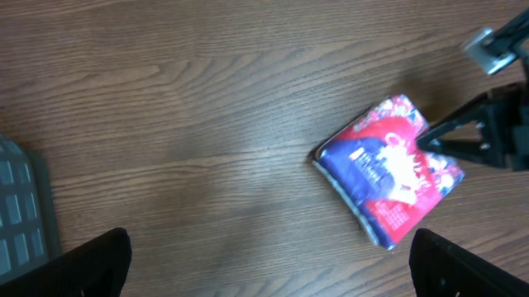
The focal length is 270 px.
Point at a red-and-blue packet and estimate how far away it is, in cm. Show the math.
Position in the image: (392, 180)
Endpoints: (354, 121), (425, 215)
Apparent span = sqrt((425 - 354)^2 + (215 - 121)^2) = 118 px
Physical span: about 13.4 cm
Distance = focal length * physical span / apparent span = 270 * 13.4 / 118 = 30.7 cm
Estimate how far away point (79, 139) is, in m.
0.322
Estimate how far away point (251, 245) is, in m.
0.331
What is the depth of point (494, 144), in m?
0.249
